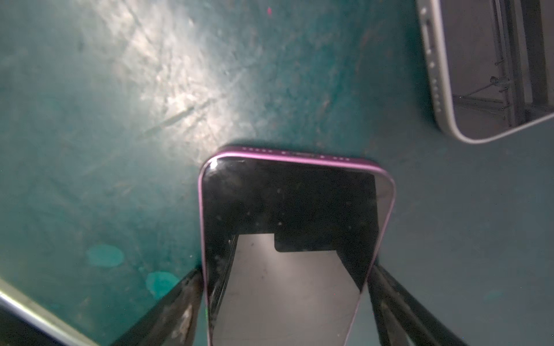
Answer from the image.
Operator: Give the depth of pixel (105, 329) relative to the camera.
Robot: 11.3 centimetres
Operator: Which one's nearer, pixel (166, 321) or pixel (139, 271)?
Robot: Pixel (166, 321)
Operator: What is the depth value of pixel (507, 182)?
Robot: 7.8 centimetres
